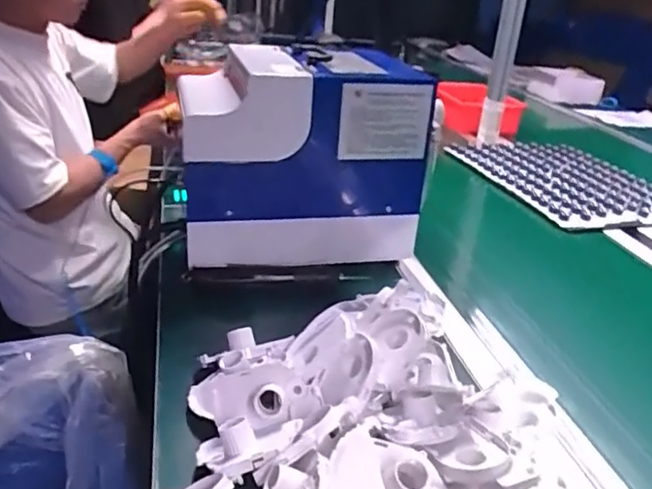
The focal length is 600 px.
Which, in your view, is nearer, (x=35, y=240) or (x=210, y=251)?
(x=210, y=251)

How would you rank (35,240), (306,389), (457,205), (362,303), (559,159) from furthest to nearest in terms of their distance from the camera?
(457,205), (559,159), (35,240), (362,303), (306,389)

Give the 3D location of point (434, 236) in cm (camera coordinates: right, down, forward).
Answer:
(29.3, -2.1, 162.9)

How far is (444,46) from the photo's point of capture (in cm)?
231.1

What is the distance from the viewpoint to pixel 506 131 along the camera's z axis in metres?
1.488

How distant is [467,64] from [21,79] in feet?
6.208

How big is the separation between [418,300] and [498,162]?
0.688 m

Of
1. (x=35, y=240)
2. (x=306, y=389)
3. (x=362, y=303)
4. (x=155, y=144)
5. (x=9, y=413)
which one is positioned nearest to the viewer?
(x=306, y=389)

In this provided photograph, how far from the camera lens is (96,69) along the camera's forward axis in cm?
115.9

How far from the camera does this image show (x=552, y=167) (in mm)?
1292

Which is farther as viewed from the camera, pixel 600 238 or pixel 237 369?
pixel 600 238

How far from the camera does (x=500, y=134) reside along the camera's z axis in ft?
4.839

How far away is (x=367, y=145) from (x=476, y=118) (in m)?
0.805

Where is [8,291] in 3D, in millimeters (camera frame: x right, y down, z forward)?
(-575, 86, 1086)

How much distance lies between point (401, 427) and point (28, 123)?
74.5 cm

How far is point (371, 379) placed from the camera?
551mm

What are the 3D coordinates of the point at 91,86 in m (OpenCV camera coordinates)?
(-0.471, -0.317, 1.203)

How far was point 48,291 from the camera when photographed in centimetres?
105.4

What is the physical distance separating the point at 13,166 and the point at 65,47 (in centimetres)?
33.8

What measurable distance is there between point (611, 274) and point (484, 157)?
370 millimetres

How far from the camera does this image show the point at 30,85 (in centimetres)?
90.6

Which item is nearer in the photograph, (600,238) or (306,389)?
(306,389)

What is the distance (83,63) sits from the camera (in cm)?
117.7
